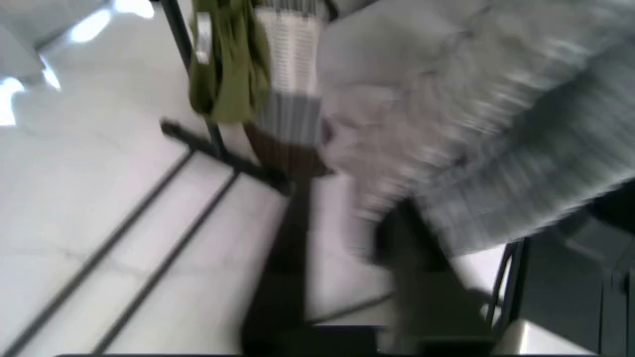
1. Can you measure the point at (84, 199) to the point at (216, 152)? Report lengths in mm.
Going straight from the point at (84, 199) to the point at (216, 152) covers 344 mm.
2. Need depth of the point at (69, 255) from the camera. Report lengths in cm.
The depth of the point at (69, 255) is 72.6 cm.
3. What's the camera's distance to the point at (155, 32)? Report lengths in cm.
The estimated depth of the point at (155, 32) from the camera is 111.3 cm.
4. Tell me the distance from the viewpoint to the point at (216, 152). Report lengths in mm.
The z-distance from the camera to the point at (216, 152) is 837 mm.
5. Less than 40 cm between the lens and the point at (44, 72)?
No.
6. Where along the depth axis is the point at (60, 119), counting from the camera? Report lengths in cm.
The distance between the lens and the point at (60, 119) is 90.3 cm.
